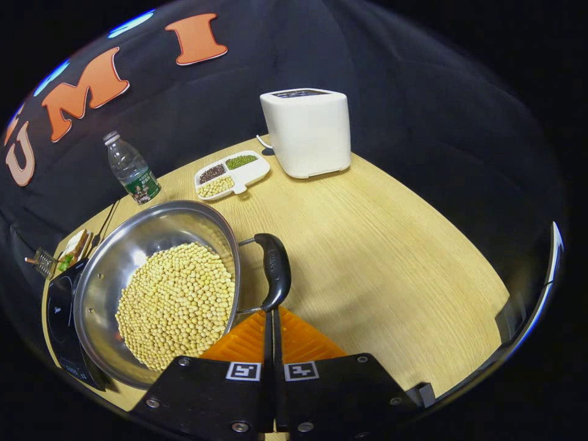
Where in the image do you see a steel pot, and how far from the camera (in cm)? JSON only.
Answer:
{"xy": [138, 245], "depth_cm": 22.9}

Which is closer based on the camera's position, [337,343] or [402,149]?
[337,343]

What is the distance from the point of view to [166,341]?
0.143 m

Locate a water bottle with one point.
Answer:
[131, 168]

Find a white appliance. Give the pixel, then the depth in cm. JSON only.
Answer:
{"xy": [309, 131], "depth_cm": 25.1}

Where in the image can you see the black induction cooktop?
(59, 315)

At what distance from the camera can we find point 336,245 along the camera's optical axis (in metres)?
0.221

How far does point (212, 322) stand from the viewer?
0.535ft

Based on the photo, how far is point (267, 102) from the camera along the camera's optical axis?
0.248 m

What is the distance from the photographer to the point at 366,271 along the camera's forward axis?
0.192 m

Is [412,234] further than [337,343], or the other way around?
[412,234]

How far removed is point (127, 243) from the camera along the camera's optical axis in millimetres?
219

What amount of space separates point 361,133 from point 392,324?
0.736 meters

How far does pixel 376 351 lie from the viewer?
12.6 centimetres

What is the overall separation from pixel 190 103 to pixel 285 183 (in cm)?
45.4

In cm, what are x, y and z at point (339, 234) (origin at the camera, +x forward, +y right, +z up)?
(23.2, 5.5, -1.9)

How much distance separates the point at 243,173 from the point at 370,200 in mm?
230

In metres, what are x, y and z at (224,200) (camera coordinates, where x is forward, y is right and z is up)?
(0.327, -0.121, 0.040)

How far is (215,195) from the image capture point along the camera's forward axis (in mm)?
315

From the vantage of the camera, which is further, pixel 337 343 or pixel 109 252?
pixel 109 252

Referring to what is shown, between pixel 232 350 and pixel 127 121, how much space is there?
69.1cm
